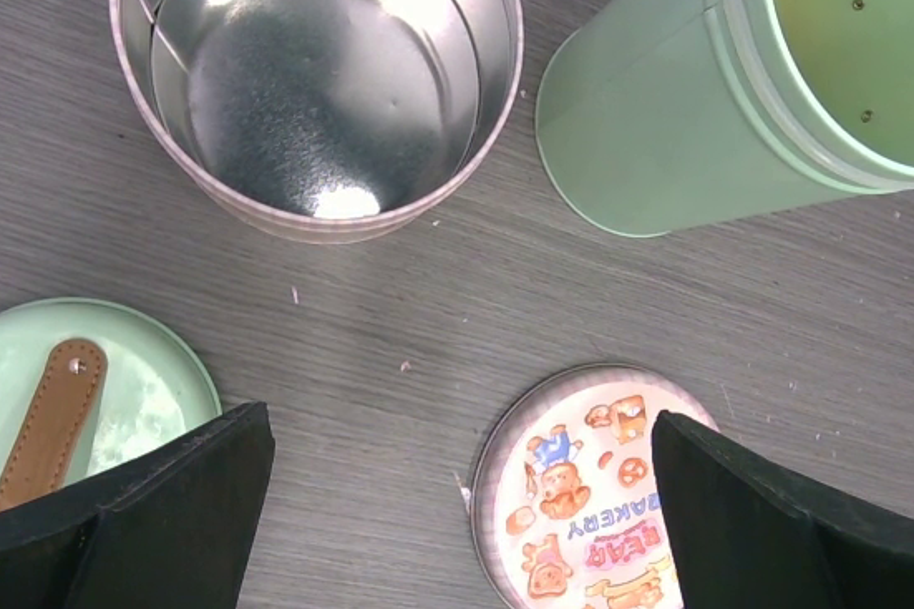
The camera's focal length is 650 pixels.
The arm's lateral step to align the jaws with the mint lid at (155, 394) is 11.8 cm left.
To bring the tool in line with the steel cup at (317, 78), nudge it left.
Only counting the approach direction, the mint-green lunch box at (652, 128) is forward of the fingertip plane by 10.9 cm.
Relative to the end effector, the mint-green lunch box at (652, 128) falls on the right.
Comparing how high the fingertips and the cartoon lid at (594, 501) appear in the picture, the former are higher.
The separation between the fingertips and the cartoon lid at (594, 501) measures 17.6 cm.
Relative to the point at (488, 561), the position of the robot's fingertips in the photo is higher.
